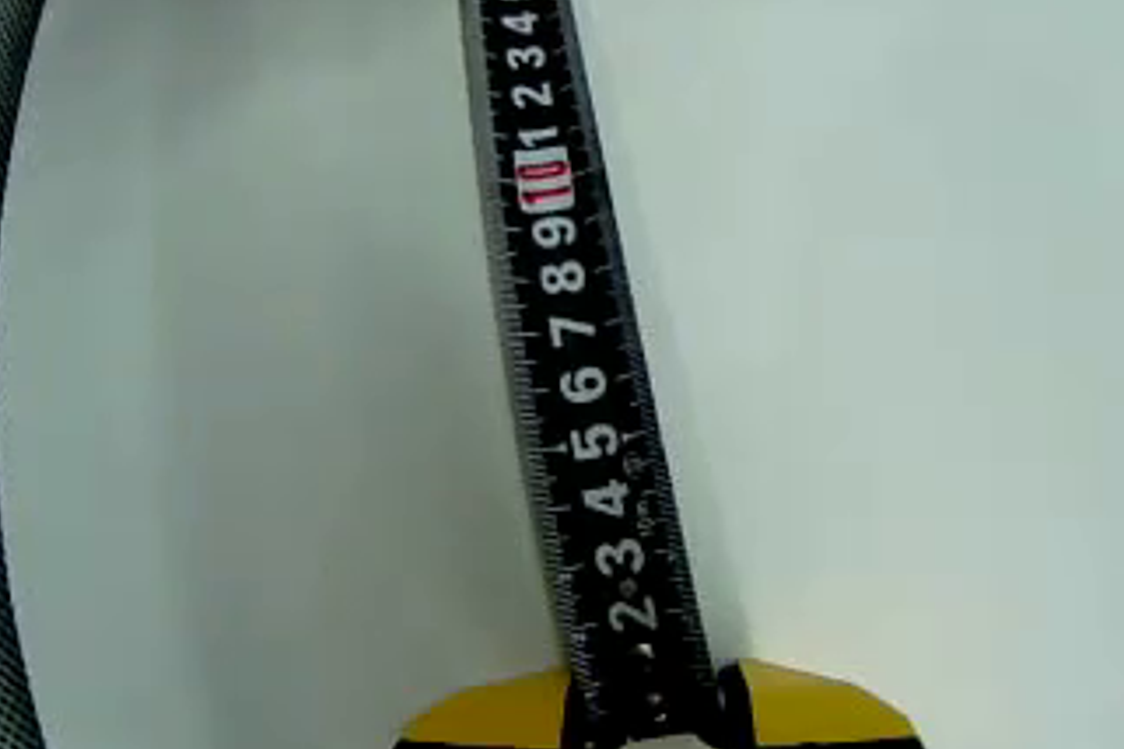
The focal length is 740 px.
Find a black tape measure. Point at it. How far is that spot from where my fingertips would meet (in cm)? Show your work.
Where the fingertips would meet: pixel (684, 659), depth ≈ 12.5 cm
Black tape measure: pixel (597, 470), depth ≈ 11.9 cm
Forward = object depth − fingertip depth = 11.9 − 12.5 = -0.6 cm
Right of the fingertips ≈ -1.5 cm
Down from the fingertips ≈ -3.7 cm
Total distance = √(forward² + right² + down²) = √((-0.6)² + (-1.5)² + (-3.7)²) = 4.0 cm
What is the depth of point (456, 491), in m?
0.138
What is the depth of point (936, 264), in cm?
14.4
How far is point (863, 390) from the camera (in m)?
0.139
